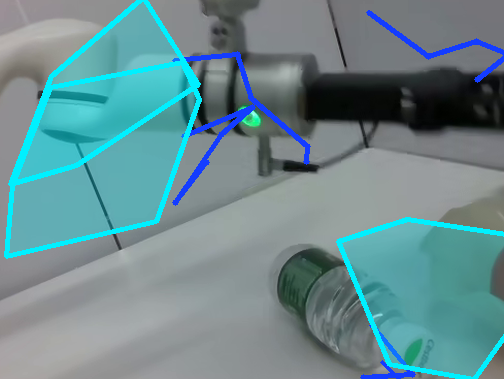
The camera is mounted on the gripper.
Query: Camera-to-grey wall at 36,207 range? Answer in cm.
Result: 83.8 centimetres
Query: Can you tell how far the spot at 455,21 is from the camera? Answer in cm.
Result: 67.3 centimetres
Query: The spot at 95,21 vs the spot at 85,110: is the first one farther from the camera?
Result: yes
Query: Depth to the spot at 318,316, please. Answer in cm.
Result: 44.6 centimetres
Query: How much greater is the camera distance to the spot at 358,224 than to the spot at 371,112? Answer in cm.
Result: 28.2 centimetres
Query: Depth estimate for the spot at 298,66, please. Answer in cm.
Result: 41.5 centimetres
